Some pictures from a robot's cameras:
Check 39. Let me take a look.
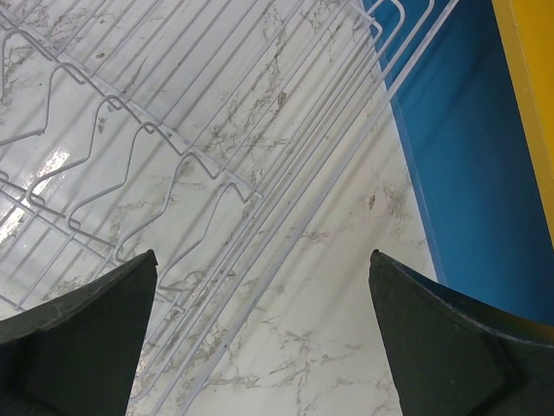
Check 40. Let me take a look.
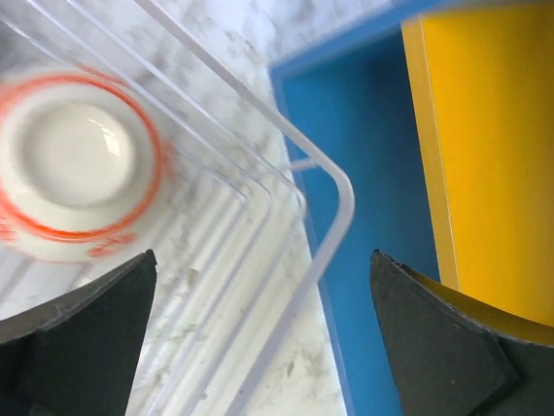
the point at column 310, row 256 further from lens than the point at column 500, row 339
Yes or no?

Yes.

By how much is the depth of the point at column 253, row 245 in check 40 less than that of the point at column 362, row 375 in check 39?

5.1 centimeters.

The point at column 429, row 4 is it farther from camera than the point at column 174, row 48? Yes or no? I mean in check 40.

No.

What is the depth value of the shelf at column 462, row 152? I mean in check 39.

Approx. 37.9 centimeters.

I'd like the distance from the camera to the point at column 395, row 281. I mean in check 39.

Approx. 12.3 centimeters.

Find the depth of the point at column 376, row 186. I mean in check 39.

Approx. 36.6 centimeters.

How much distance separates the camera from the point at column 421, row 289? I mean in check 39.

Approx. 10.5 centimeters.

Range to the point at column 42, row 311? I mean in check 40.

Approx. 8.9 centimeters.

